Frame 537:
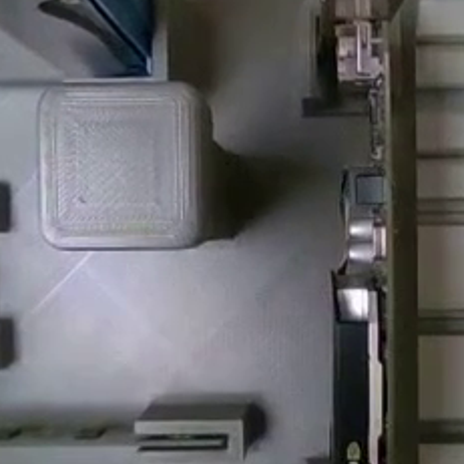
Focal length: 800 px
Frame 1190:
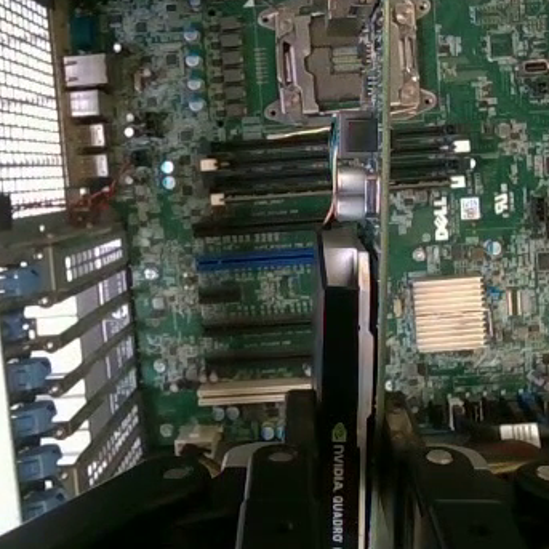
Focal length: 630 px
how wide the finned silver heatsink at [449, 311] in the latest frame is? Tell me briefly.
Looks like 0.042 m.

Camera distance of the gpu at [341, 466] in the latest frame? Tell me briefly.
About 0.147 m from the camera.

